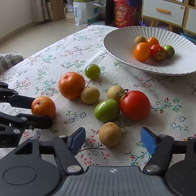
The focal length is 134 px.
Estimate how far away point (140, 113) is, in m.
0.156
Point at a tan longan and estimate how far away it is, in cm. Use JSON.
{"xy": [109, 134], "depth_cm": 13.7}
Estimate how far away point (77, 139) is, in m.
0.101
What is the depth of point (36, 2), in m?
1.375
